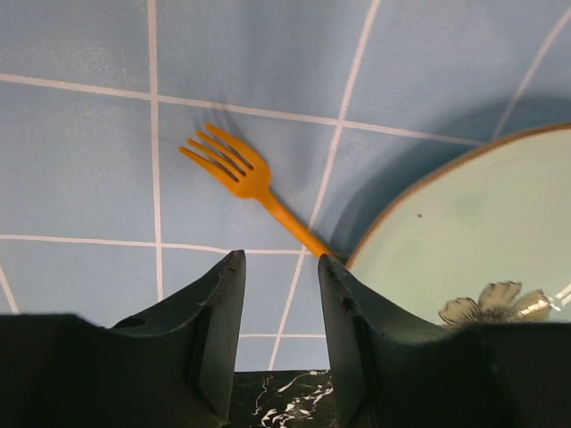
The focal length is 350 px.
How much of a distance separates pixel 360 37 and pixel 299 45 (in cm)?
2.6

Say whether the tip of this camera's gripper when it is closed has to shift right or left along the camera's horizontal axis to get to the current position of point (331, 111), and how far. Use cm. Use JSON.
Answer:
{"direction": "right", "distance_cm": 2.2}

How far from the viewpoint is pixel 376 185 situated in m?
0.185

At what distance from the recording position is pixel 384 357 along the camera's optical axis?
0.055m

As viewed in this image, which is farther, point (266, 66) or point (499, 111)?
point (499, 111)

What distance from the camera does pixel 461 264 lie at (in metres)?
0.221

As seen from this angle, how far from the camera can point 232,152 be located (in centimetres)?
16.4

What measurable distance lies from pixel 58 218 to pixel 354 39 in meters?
0.164

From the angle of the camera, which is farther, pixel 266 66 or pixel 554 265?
pixel 554 265

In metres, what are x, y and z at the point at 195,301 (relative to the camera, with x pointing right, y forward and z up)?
(-0.024, 0.091, -0.022)

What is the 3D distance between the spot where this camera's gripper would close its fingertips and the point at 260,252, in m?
0.057

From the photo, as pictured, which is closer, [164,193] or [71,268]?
[164,193]

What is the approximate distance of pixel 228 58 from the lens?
0.459ft

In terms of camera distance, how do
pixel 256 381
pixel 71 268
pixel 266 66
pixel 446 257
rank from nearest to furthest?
pixel 266 66 < pixel 71 268 < pixel 446 257 < pixel 256 381

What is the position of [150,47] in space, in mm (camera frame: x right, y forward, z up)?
(-53, 134, 66)

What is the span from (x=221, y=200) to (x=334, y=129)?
0.218ft

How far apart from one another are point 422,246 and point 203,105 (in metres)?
0.144

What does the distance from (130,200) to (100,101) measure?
0.050 meters

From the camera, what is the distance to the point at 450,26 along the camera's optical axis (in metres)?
0.143

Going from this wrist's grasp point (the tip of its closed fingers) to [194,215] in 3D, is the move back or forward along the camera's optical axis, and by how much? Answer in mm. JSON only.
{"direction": "forward", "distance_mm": 34}

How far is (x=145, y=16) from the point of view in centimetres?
12.8

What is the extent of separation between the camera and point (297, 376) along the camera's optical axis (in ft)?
0.968

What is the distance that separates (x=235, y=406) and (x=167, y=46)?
0.297m

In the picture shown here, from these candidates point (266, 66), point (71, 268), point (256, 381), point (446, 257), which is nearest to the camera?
point (266, 66)

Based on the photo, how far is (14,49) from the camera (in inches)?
5.09

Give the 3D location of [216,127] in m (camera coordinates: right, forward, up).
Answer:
(-0.032, 0.156, 0.041)

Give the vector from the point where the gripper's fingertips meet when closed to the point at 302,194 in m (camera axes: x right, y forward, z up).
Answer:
(0.010, 0.034, 0.031)
